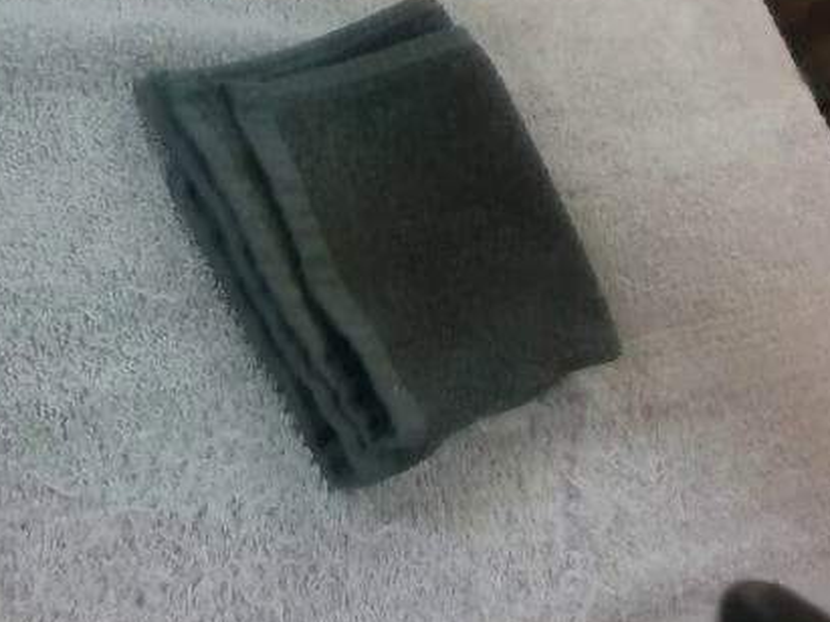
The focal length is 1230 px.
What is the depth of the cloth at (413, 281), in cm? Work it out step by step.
Actual size ≈ 14.8 cm
Endpoints: (292, 51), (483, 412)
Size in the image = √((483 - 292)² + (412 - 51)²) = 408 px
Depth = focal length × actual size / size in the image = 1230 × 14.8 / 408 = 44.6 cm
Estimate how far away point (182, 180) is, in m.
0.410
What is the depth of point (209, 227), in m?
0.407
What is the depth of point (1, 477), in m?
0.338
